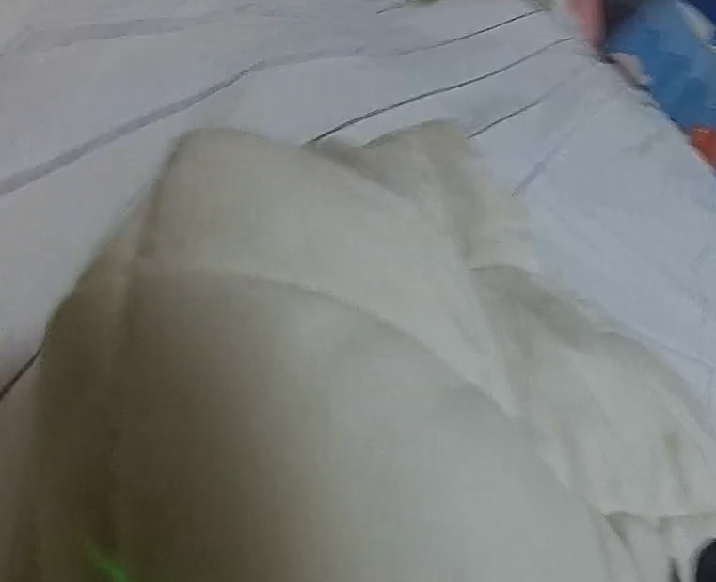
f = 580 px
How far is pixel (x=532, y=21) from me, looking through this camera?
~71.6 cm
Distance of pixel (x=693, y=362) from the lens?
~46.3 cm
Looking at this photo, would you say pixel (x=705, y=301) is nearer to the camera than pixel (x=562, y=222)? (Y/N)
N
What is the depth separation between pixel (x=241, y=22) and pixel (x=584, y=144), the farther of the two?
~29.2 cm
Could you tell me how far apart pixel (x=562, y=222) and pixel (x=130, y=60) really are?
~36.6 cm
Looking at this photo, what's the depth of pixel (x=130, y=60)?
~22.8 cm
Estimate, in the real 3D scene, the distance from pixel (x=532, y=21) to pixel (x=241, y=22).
~54.0 cm
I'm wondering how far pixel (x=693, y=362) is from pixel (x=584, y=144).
~28.0 cm
